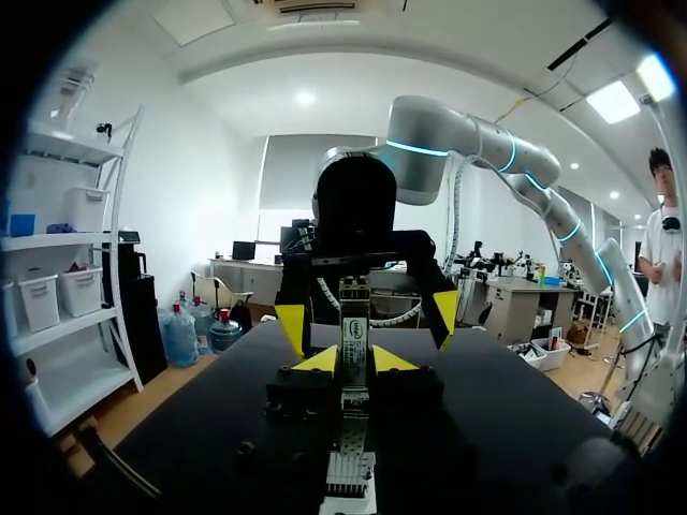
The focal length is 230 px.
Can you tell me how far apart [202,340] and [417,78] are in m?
2.930

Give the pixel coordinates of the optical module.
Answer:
(353,322)

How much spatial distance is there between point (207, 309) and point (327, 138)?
2658mm

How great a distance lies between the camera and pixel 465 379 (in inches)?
14.07

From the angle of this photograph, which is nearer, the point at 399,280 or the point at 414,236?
the point at 414,236

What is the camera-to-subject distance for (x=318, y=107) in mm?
2144

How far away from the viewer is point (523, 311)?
1538mm

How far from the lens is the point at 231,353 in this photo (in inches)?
15.77

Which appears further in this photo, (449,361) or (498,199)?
(498,199)

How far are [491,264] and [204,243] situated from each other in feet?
10.218

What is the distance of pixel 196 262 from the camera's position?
2139 mm

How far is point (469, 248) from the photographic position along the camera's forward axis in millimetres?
2795

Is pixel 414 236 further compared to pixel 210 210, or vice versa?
pixel 210 210

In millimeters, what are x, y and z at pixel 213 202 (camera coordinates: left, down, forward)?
(1749, -746, 2338)

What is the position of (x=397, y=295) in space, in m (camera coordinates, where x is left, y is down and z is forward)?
(-0.520, 0.397, 2.649)

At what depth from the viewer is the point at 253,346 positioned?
0.455 meters

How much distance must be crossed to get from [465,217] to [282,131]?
9.337ft

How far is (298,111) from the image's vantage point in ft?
7.242
